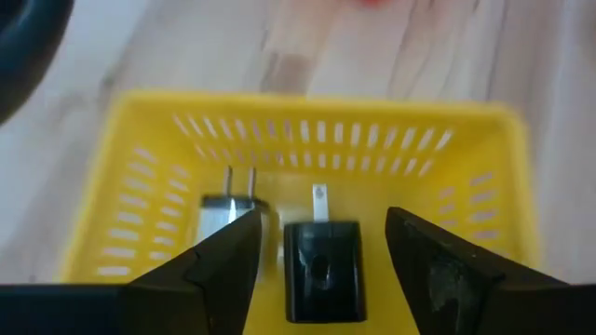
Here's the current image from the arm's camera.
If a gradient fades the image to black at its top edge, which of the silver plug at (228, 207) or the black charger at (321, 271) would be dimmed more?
the silver plug
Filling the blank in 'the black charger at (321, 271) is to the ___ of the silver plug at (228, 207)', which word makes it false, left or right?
left
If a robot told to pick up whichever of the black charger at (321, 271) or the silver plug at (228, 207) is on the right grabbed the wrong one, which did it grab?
the silver plug
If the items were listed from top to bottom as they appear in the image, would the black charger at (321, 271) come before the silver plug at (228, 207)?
no
